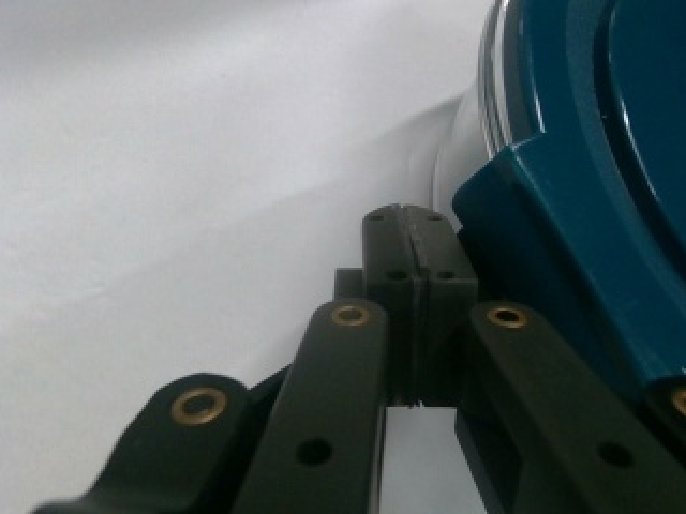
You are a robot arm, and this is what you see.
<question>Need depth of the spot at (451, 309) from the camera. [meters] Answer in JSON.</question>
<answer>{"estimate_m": 0.081}</answer>
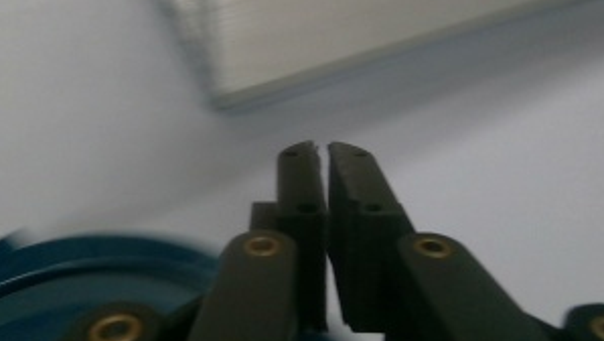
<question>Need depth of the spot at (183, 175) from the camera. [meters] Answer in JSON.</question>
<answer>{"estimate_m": 0.216}</answer>
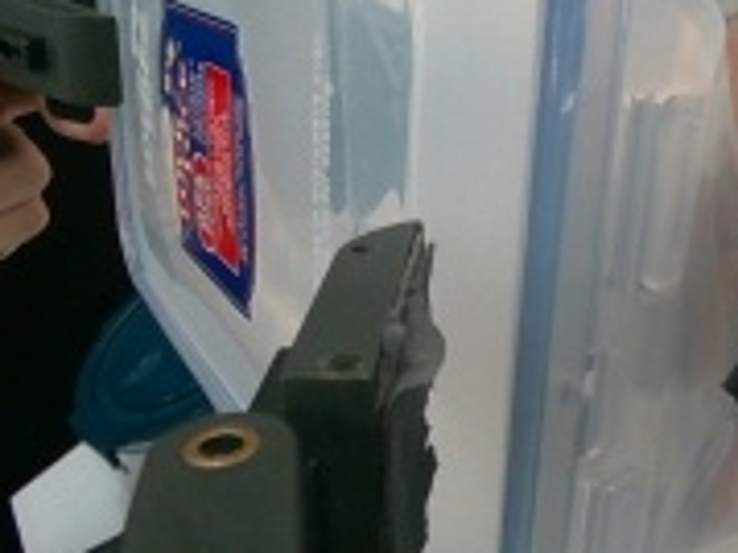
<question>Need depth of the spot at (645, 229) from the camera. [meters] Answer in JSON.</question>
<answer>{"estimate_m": 0.087}</answer>
